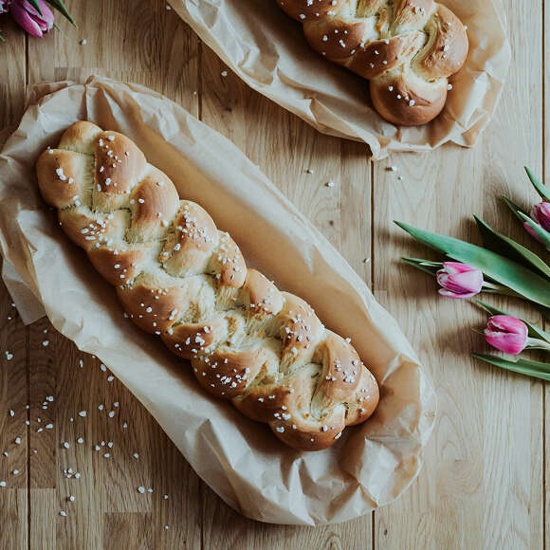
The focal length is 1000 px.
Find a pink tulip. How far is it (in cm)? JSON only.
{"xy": [459, 280], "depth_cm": 95.8}
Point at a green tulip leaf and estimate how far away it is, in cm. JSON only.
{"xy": [423, 265], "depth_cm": 98.1}
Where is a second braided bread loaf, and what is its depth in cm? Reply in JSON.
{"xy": [202, 292], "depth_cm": 91.2}
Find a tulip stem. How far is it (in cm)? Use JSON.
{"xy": [500, 289], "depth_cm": 98.6}
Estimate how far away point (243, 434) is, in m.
0.939
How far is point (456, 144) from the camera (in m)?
0.998
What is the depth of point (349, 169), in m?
0.992
